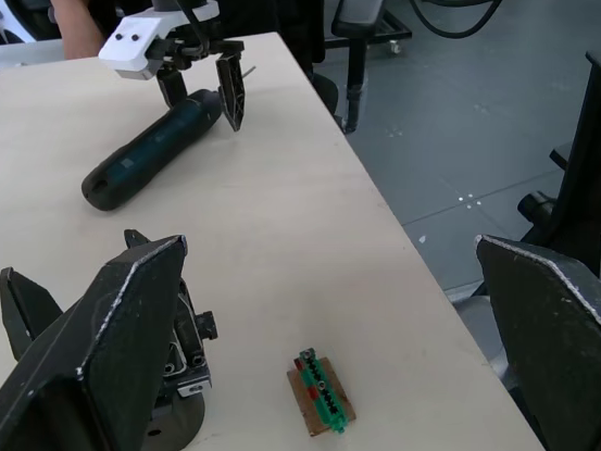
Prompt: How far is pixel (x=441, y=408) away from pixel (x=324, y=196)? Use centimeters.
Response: About 19.5cm, straight-line.

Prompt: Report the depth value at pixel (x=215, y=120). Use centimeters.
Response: It's about 44.8cm away.

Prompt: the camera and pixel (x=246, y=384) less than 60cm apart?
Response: Yes

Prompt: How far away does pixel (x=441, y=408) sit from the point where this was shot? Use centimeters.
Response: 24.3cm from the camera.

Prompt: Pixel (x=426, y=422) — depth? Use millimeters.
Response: About 238mm.

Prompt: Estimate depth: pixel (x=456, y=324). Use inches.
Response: Depth: 11.0in.

